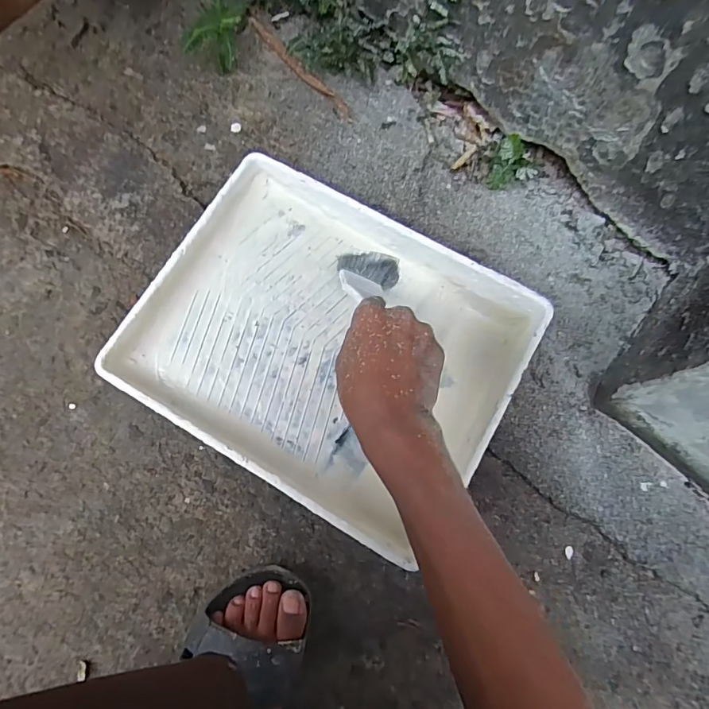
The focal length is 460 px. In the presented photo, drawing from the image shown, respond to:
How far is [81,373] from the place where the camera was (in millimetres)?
473

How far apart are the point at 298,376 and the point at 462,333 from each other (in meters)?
0.188

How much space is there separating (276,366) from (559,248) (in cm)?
34.8

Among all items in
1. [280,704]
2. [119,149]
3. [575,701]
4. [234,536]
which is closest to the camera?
[575,701]

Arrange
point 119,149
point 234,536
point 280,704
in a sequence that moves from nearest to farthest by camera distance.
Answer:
1. point 280,704
2. point 234,536
3. point 119,149

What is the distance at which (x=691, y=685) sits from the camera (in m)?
0.484

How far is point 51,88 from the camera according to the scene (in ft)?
1.702

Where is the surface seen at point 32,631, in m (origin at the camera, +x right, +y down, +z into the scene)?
(-0.303, 0.261, 0.431)

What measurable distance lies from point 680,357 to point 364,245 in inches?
12.16

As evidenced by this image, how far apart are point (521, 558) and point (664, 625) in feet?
0.555

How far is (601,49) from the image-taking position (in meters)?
0.393

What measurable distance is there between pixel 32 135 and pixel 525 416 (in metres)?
0.623

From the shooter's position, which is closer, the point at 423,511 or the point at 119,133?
the point at 423,511

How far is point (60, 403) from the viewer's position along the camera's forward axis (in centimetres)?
46.7

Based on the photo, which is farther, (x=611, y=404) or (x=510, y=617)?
(x=611, y=404)

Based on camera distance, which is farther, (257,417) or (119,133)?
(119,133)

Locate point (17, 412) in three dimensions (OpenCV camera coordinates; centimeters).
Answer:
(-34.0, 5.9, 46.3)

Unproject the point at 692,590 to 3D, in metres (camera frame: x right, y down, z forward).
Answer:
(0.364, 0.255, 0.494)

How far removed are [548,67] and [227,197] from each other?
336 millimetres

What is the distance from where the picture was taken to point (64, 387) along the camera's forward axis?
1.542ft

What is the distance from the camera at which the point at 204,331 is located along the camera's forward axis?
1.539 ft

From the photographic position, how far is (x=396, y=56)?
53.0cm

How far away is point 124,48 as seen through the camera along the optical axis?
21.07 inches
